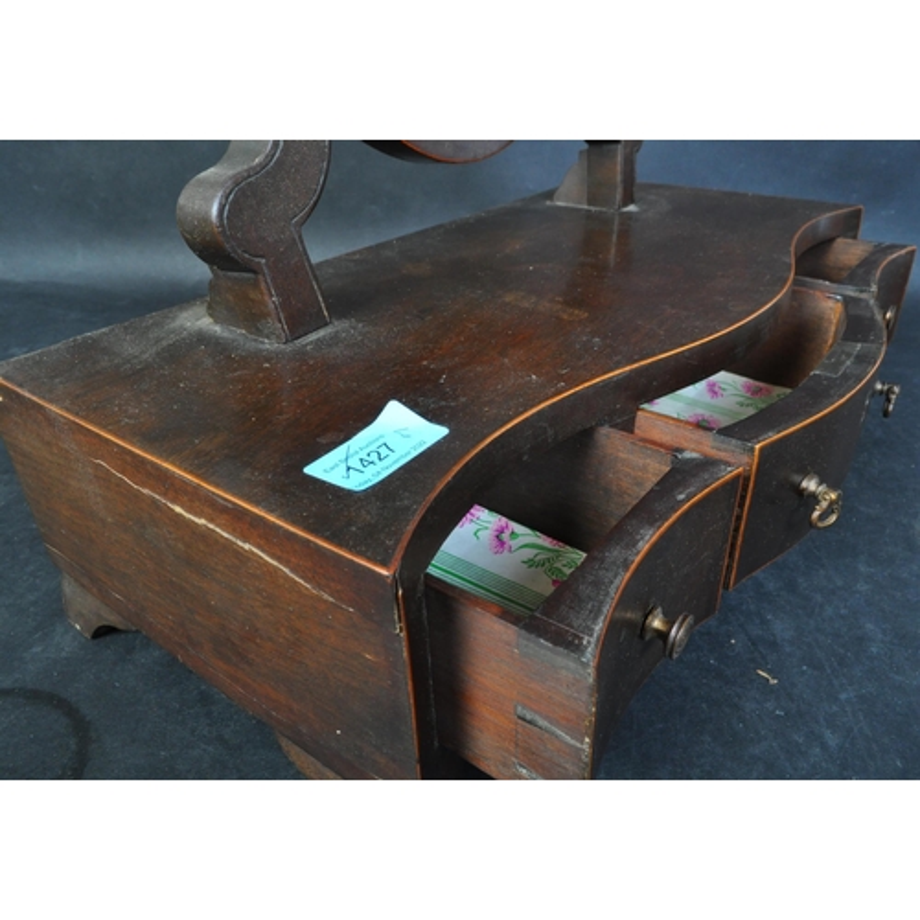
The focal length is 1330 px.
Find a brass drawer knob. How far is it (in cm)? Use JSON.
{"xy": [668, 630], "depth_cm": 48.6}
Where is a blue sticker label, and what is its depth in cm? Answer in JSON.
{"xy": [378, 449], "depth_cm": 48.7}
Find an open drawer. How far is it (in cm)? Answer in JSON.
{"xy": [591, 613], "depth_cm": 44.6}
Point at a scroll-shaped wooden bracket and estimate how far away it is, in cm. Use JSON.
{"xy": [260, 236], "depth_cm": 55.5}
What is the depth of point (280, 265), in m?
0.565
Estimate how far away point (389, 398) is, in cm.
52.5
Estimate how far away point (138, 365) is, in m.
0.560
